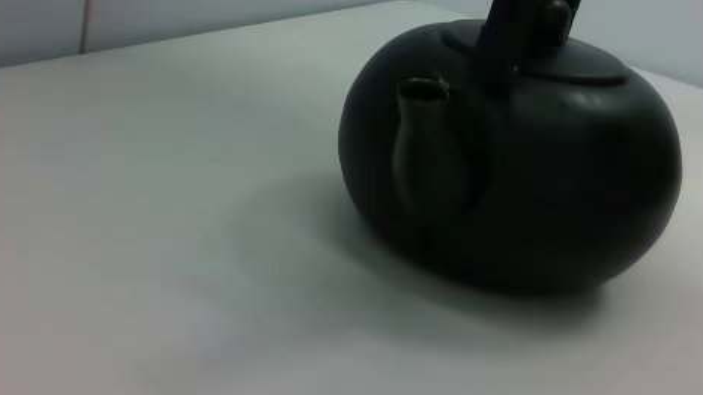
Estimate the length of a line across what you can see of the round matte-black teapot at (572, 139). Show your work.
Real size ≈ 11.4 cm
Edge pixels: (448, 22), (664, 227)
Size in pixels = √((664 - 448)² + (227 - 22)²) = 298 px
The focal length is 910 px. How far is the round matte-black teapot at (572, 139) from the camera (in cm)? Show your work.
Depth = focal length × real size / size in pixels = 910 × 11.4 / 298 = 34.8 cm
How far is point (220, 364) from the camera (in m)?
0.285
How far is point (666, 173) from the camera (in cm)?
34.4
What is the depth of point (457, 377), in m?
0.301
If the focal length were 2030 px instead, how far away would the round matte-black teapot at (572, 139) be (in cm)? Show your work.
Depth = focal length × real size / size in pixels = 2030 × 11.4 / 298 = 77.7 cm
